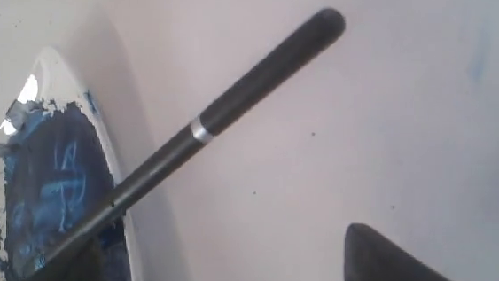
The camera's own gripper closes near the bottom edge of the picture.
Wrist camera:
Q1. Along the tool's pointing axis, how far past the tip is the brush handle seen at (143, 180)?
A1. 5.8 cm

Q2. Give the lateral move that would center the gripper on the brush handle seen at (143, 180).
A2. Left: 2.9 cm

